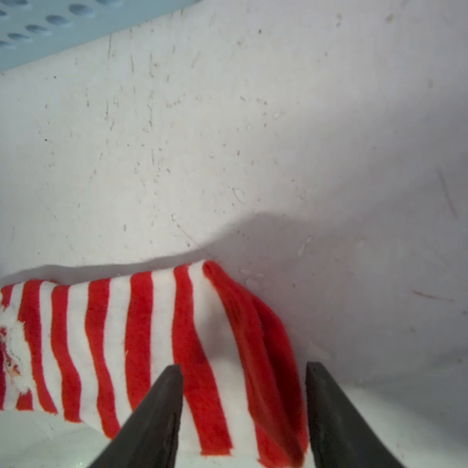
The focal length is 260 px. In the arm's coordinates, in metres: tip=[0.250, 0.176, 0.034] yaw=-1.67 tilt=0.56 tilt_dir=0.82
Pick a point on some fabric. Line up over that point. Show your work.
Fabric: at (73, 348)
Going straight down, the gripper lands at: (249, 368)
Gap right in the image ~ -0.111 m
Gap up in the image ~ -0.022 m (measured parallel to the ground, though from here the point appears above the landing spot)
Image right, in the arm's axes = (cos(yaw), sin(yaw)) = (cos(-1.67), sin(-1.67)) = (-0.099, -0.995)
Image up, in the arm's axes = (-sin(yaw), cos(yaw)) = (0.995, -0.099)
Move = gap right * image right + gap up * image up = -0.111 * (-0.099, -0.995) + (-0.022) * (0.995, -0.099) = (-0.011, 0.113) m
Goal = tip + move = (0.250, 0.176) + (-0.011, 0.113) = (0.239, 0.289) m
Length of the move = sqrt((-0.011)**2 + 0.113**2) = 0.114 m
Lined up to begin with (within 0.02 m)? 0.114 >= 0.02, so no
